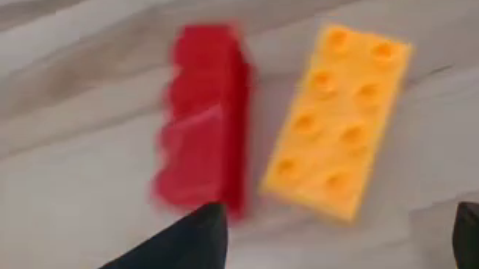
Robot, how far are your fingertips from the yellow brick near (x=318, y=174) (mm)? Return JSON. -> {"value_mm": 55}
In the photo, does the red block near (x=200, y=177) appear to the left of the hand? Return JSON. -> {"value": true}
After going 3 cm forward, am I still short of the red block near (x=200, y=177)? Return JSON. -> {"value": true}
